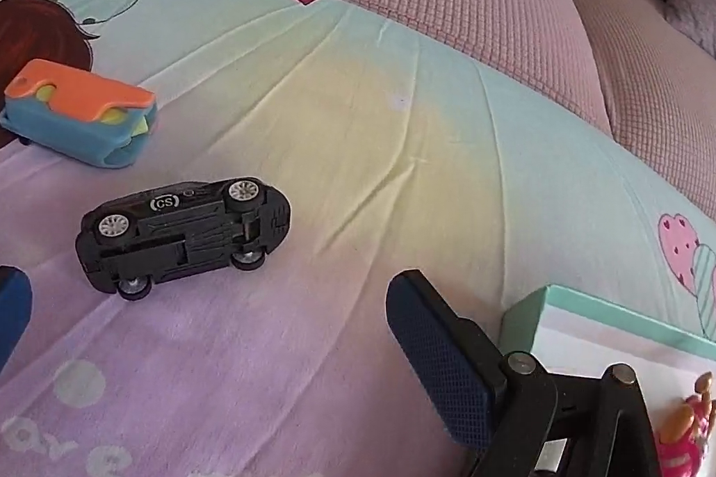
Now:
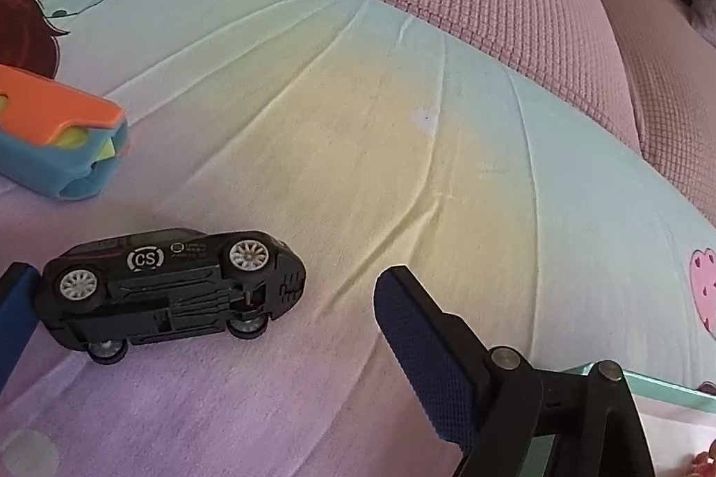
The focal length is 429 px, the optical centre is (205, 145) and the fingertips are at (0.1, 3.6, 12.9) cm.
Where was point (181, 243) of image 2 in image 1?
[191, 189]
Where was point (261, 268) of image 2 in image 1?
[252, 199]
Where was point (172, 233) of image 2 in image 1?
[186, 185]
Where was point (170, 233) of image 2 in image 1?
[185, 185]
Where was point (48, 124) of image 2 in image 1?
[93, 105]
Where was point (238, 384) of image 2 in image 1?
[257, 307]
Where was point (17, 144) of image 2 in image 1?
[66, 121]
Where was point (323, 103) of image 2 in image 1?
[315, 90]
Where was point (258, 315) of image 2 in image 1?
[256, 247]
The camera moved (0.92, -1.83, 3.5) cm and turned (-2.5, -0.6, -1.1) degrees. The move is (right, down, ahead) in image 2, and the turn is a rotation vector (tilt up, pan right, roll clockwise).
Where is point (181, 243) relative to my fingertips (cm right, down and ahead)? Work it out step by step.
Match in image 1: (191, 189)
Lens distortion: small
With the camera's turn undone = (191, 189) rotated by (2.5, 0.6, 1.1) degrees = (195, 170)
Parallax in y = 170 − 243 = -73 px
Pixels from centre = 170 − 145 = 25 px
Depth = (focal length × move down − pixels from centre × move ahead) ÷ parallax = (429 × (-1.83) − 25 × 3.5) ÷ (-73) = (-785.07 − 87.5) ÷ (-73) = -872.57 ÷ (-73) = 12.0 cm
Right of the camera = (x − centre x) × depth ÷ focal length = (181 − 205) × 12.0 ÷ 429 = -0.7 cm
Down from the camera = (y − centre y) × depth ÷ focal length = (243 − 145) × 12.0 ÷ 429 = 2.7 cm
Offset = (right, down, depth) − fingertips = (-0.7, 2.7, 12.0) − (0.1, 3.6, 12.9) = (-0.8, -0.9, -0.9) cm
Is that point where the fingertips would close? maybe
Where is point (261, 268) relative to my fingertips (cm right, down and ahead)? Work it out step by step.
Match in image 1: (252, 199)
Lens distortion: small
With the camera's turn undone = (252, 199) rotated by (2.5, 0.6, 1.1) degrees = (255, 181)
Parallax in y = 181 − 268 = -87 px
Pixels from centre = 181 − 145 = 36 px
Depth = (focal length × move down − pixels from centre × move ahead) ÷ parallax = (429 × (-1.83) − 36 × 3.5) ÷ (-87) = (-785.07 − 126) ÷ (-87) = -911.07 ÷ (-87) = 10.5 cm
Right of the camera = (x − centre x) × depth ÷ focal length = (261 − 205) × 10.5 ÷ 429 = 1.4 cm
Down from the camera = (y − centre y) × depth ÷ focal length = (268 − 145) × 10.5 ÷ 429 = 3.0 cm
Offset = (right, down, depth) − fingertips = (1.4, 3.0, 10.5) − (0.1, 3.6, 12.9) = (1.3, -0.6, -2.4) cm
Is that point where the fingertips would close? maybe
